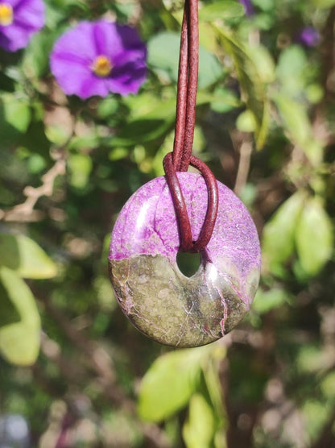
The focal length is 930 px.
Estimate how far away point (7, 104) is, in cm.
22.3
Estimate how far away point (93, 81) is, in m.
0.24
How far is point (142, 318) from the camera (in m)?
0.17
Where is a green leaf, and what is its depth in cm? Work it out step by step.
Pixel: (247, 81)
Edges: (221, 26), (263, 144)
Apparent size = √((263 - 221)² + (144 - 26)²) = 125 px
Real size ≈ 2.9 cm
Distance from the camera = focal length × real size / apparent size = 930 × 2.9 / 125 = 21.6 cm
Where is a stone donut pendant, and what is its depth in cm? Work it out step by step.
Pixel: (160, 270)
Edges: (163, 178), (200, 344)
Apparent size = √((200 - 163)² + (344 - 178)²) = 170 px
Real size ≈ 3.1 cm
Distance from the camera = focal length × real size / apparent size = 930 × 3.1 / 170 = 17.0 cm
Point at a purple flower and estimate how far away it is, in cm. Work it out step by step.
Pixel: (99, 60)
Edges: (51, 61), (146, 58)
Apparent size = √((146 - 51)² + (61 - 58)²) = 95 px
Real size ≈ 2.5 cm
Distance from the camera = focal length × real size / apparent size = 930 × 2.5 / 95 = 24.5 cm
